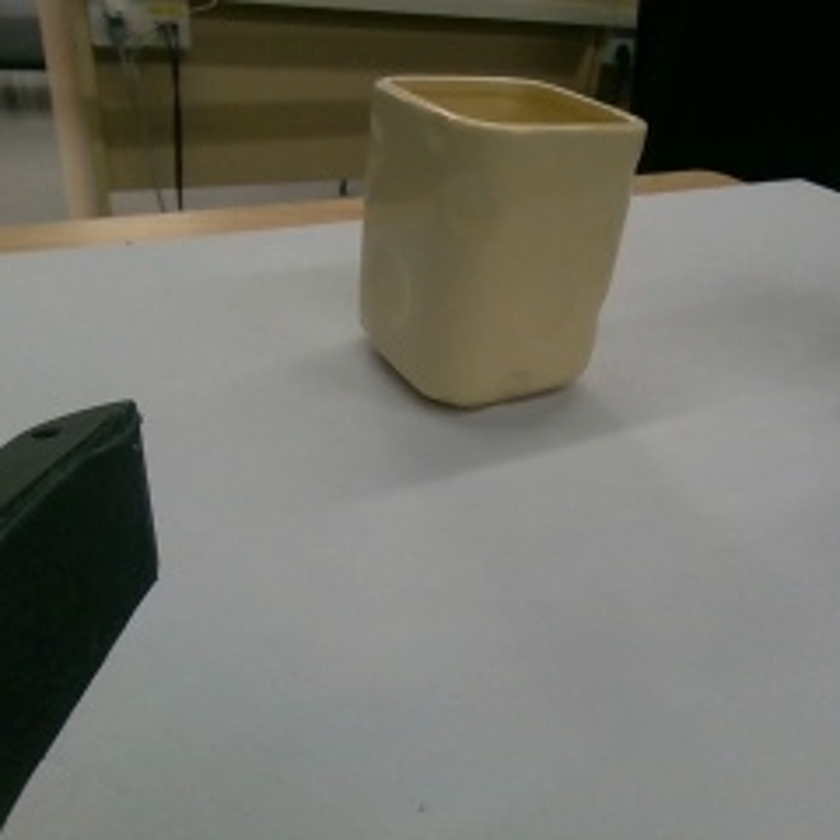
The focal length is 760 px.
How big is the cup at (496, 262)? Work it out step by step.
Real span ≈ 13.8 cm
Edge pixels: (487, 403), (510, 78)
Apparent span = √((510 − 487)² + (403 − 78)²) = 326 px
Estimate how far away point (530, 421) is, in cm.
30.8
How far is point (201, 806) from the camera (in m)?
0.165
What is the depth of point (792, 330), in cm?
41.3
